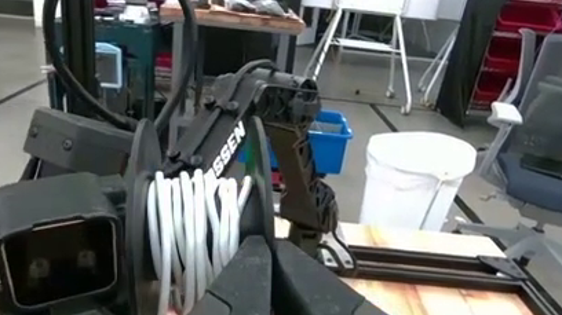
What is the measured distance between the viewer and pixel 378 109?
4765 mm

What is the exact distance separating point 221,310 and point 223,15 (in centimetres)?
242.6

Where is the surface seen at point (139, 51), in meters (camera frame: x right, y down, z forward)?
(-0.772, -0.578, 2.391)

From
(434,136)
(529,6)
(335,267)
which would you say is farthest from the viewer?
(529,6)

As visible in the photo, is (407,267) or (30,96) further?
(30,96)

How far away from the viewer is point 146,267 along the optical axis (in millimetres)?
115

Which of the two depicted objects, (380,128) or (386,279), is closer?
(386,279)

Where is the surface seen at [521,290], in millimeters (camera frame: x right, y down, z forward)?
(395, 223, 775)

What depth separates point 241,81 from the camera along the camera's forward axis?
0.425 metres

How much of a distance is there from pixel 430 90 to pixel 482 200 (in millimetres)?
2289

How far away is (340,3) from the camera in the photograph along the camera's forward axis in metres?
4.848

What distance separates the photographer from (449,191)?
193.3cm

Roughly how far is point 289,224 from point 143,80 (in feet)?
6.524

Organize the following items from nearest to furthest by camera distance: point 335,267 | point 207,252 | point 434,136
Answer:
point 207,252 < point 335,267 < point 434,136

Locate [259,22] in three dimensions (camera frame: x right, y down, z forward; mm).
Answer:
(-118, -694, 2345)

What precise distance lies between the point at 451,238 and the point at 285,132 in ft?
1.834

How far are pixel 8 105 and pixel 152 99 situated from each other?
1.742 m

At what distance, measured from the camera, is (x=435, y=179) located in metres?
1.821

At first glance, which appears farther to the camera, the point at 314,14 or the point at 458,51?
the point at 314,14

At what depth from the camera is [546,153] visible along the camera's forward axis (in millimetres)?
2255

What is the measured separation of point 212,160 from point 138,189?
0.253 meters

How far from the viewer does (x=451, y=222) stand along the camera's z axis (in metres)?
2.601

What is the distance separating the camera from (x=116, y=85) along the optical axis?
2.344 meters
